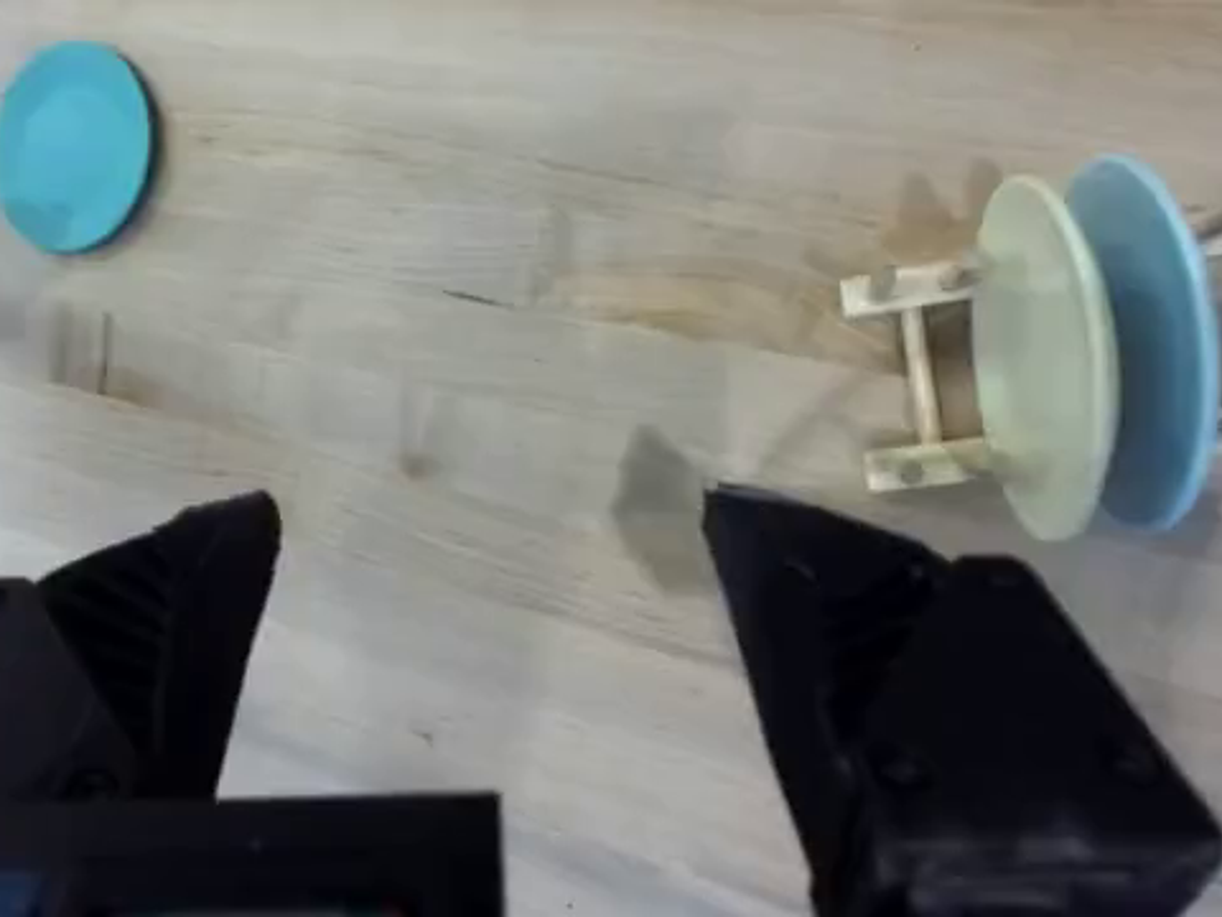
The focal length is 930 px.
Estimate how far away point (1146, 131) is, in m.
0.335
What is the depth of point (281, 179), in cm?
47.2
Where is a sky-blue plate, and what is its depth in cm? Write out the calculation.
Position in the image: (1154, 342)
Edge pixels: (1133, 161), (1173, 526)
Size in the image = sqrt((1173 - 1133)**2 + (526 - 161)**2) = 367 px
Real size ~ 10.1 cm
Depth = focal length * real size / size in the image = 930 * 10.1 / 367 = 25.6 cm
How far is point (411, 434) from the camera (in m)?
0.449
